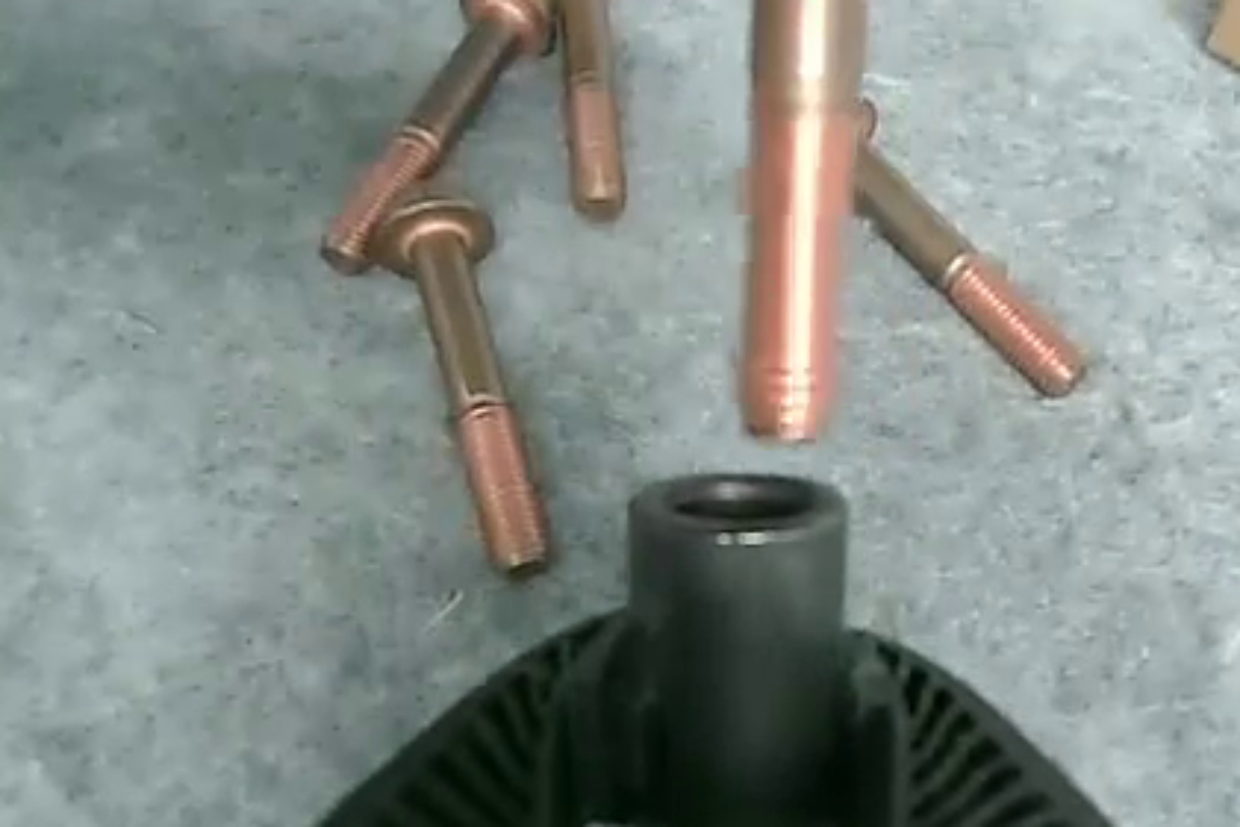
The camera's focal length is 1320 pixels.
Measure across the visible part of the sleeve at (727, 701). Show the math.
Actual span ≈ 1.8 cm
Edges: (659, 702), (850, 700)
Span in the image = √((850 - 659)² + (702 - 700)²) = 191 px
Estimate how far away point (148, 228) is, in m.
0.24
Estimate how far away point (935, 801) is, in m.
0.10
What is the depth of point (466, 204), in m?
0.23
